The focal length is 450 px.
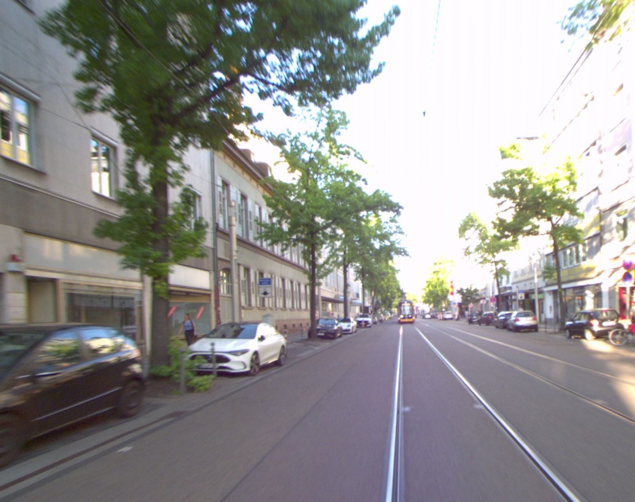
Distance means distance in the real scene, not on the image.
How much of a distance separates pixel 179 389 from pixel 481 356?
32.6 feet

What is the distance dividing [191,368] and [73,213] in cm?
718

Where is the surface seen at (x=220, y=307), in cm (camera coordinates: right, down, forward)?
(-475, 310, 2520)

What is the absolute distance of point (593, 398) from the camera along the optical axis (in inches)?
280

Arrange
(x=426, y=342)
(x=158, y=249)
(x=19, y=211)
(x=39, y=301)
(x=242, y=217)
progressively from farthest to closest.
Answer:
(x=242, y=217) > (x=426, y=342) > (x=39, y=301) > (x=19, y=211) > (x=158, y=249)

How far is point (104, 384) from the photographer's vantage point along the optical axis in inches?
299

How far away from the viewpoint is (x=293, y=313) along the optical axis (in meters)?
40.1

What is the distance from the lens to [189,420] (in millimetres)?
8161

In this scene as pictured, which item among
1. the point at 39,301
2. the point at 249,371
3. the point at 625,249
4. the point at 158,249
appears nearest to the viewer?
the point at 158,249

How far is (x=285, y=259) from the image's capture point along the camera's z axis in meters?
38.3

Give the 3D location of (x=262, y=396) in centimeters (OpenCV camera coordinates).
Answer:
(-109, 318, 991)

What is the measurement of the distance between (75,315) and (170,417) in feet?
38.6

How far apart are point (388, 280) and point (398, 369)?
65.2 metres

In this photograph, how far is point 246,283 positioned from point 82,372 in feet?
75.3

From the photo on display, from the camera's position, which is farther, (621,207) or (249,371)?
(621,207)

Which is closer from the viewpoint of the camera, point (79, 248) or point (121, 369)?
point (121, 369)

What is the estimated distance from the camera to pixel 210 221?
2455 cm

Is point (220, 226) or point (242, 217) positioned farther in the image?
point (242, 217)

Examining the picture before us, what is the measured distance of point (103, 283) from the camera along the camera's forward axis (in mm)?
16185

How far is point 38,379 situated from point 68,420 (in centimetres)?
82

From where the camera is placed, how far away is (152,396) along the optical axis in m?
9.84

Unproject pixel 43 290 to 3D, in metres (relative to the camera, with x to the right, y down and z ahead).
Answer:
(-7.27, 1.23, 14.27)

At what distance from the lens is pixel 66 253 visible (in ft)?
48.7
